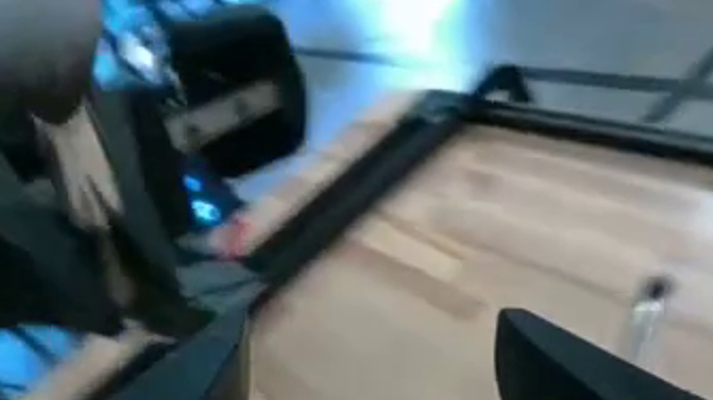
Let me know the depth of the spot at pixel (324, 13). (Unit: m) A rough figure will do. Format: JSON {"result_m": 4.20}
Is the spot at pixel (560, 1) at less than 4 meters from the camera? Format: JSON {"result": true}
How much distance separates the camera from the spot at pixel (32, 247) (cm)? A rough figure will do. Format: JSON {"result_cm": 17}
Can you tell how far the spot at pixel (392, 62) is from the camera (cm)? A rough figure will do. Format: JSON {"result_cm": 320}
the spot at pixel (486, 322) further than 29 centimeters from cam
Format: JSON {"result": true}
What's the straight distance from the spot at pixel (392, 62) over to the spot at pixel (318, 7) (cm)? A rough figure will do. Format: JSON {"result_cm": 136}
